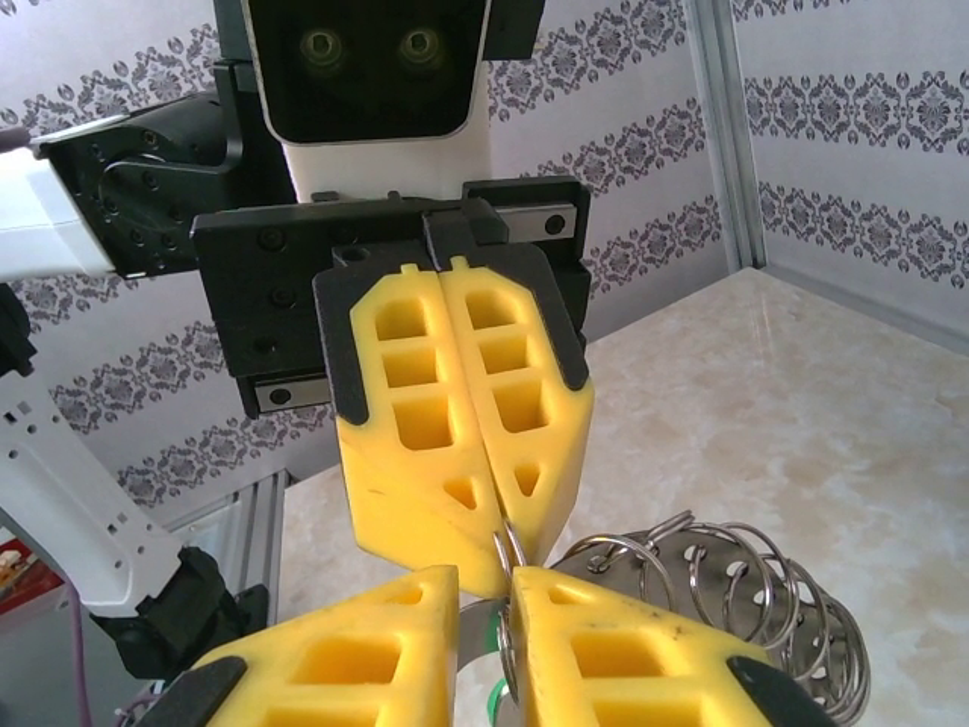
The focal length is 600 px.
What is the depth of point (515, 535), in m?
0.10
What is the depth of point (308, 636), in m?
0.07
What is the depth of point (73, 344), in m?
0.69
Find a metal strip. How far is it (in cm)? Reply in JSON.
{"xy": [718, 59], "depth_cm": 73.1}
